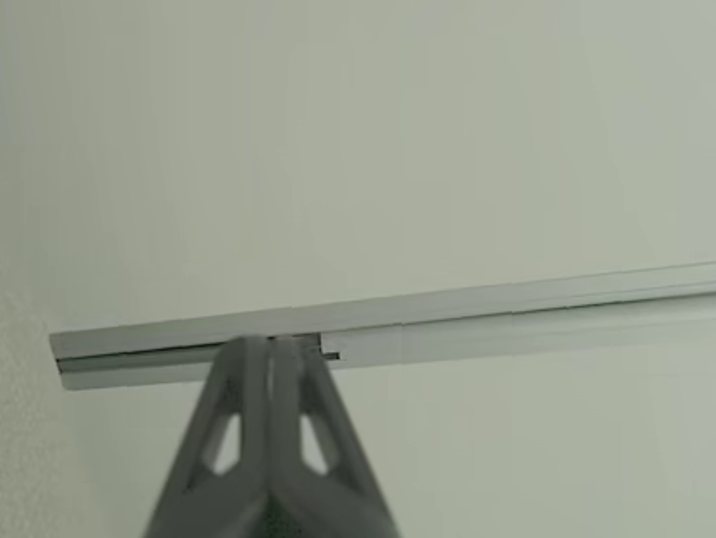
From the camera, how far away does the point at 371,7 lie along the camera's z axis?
64.1 cm

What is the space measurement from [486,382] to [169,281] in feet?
0.963

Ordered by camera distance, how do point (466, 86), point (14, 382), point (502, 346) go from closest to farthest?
point (14, 382), point (466, 86), point (502, 346)

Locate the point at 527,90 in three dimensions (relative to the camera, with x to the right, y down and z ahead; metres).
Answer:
(0.130, -0.137, 0.665)

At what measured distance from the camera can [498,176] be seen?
2.262 ft

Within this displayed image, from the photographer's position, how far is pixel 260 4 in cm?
63.8

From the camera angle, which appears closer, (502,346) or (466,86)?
(466,86)

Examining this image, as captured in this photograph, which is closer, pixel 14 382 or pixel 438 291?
pixel 14 382

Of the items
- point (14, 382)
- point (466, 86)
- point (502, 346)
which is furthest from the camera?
point (502, 346)

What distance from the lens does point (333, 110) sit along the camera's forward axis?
66.8 cm

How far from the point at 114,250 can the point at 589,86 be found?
0.406 m

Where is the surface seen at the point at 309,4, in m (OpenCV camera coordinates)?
(-0.037, -0.198, 0.639)

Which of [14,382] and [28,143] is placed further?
[28,143]

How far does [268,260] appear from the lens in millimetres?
712

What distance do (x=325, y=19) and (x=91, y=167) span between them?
223 millimetres

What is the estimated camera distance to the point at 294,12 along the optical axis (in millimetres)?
641

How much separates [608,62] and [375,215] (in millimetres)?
212

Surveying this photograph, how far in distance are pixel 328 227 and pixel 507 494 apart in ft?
1.012

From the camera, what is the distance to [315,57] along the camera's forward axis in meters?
0.653

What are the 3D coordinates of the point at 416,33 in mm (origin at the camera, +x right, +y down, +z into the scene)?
(43, -177, 648)

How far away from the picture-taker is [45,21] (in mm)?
638

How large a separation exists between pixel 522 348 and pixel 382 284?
0.441 ft

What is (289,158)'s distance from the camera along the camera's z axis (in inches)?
26.79
